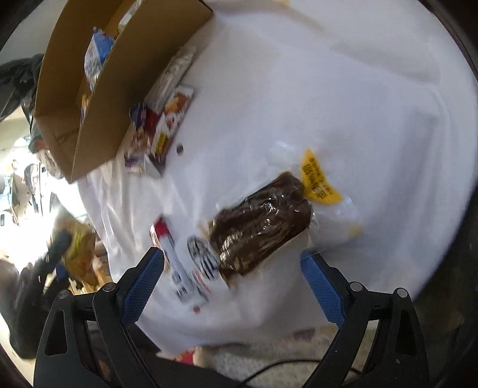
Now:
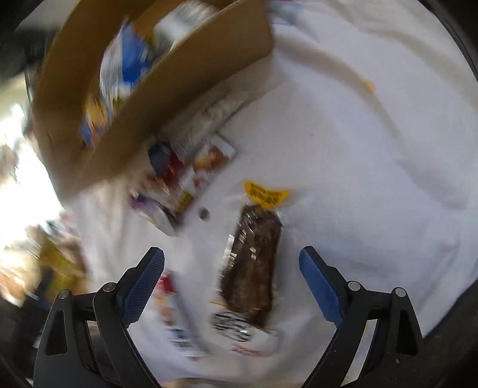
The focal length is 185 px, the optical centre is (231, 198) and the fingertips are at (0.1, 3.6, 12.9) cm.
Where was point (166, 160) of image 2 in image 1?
[140, 111]
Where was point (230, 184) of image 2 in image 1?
[196, 118]
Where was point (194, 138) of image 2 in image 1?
[162, 92]
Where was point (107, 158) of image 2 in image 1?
[105, 137]
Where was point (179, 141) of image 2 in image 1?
[152, 99]
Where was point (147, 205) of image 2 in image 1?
[138, 160]
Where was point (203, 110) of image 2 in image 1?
[166, 70]
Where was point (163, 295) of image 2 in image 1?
[158, 240]
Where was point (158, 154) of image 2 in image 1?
[135, 110]
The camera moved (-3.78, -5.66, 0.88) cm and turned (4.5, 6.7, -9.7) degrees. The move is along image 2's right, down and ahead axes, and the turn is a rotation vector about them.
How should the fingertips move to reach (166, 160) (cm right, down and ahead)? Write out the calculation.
Match in image 1: (140, 111)
Lens distortion: too large to triangulate
Depth ≈ 13.9 cm
Right of the camera ≈ -5.2 cm
Down from the camera ≈ -3.1 cm
From the fingertips = (right, down, depth) − fingertips = (-5.2, -3.1, 13.9) − (0.1, 3.6, 12.9) = (-5.3, -6.7, 1.0) cm
Between the fingers? no
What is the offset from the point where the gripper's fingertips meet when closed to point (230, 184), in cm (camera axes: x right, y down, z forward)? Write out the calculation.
Match in image 1: (196, 118)
Lens distortion: too large to triangulate
Depth ≈ 14.2 cm
Right of the camera = (x − centre x) × depth / focal length = (230 − 231) × 14.2 / 185 = -0.1 cm
Down from the camera = (y − centre y) × depth / focal length = (184 − 198) × 14.2 / 185 = -1.1 cm
From the fingertips = (right, down, depth) − fingertips = (-0.1, -1.1, 14.2) − (0.1, 3.6, 12.9) = (-0.2, -4.7, 1.3) cm
Between the fingers? no
